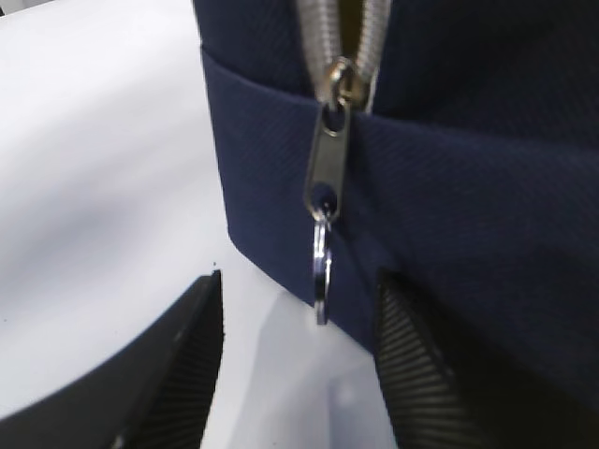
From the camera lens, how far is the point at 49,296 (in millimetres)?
195

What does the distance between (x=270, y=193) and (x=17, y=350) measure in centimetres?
12.5

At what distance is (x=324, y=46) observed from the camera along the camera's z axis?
0.09 meters

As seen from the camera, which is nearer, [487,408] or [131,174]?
[487,408]

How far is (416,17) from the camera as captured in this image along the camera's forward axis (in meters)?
0.07

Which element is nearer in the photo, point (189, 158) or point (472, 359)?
point (472, 359)

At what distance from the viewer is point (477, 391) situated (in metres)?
0.07

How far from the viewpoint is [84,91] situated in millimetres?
345

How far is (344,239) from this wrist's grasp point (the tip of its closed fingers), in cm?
2.1

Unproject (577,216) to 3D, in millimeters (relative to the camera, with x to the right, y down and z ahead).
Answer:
(47, 2, 79)

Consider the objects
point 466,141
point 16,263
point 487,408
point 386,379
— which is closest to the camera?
point 487,408

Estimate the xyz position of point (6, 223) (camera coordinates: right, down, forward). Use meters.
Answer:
(-0.149, 0.008, 0.234)

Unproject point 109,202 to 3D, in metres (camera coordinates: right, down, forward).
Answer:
(-0.099, -0.003, 0.239)

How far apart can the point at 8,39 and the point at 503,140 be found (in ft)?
1.68

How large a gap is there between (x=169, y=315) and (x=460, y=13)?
3.02 inches

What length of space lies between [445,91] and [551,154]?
0.02 m

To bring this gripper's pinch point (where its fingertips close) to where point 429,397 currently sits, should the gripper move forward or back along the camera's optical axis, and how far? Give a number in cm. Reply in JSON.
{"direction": "back", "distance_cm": 4.0}

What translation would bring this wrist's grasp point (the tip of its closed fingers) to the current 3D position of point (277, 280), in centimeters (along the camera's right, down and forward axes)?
(-0.7, 0.0, 4.1)

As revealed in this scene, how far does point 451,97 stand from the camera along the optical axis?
0.08 metres

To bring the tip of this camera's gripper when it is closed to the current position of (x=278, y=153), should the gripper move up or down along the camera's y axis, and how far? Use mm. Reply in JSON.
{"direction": "up", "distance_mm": 39}

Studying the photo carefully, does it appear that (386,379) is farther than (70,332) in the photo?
No

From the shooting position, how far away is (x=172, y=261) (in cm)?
20.3

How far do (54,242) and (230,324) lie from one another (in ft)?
0.34

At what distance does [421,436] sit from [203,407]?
0.05 meters

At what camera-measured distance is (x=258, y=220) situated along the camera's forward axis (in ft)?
0.46

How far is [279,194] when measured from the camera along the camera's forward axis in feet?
0.41

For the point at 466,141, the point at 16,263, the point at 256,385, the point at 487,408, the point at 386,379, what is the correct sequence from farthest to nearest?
the point at 16,263 → the point at 256,385 → the point at 386,379 → the point at 466,141 → the point at 487,408
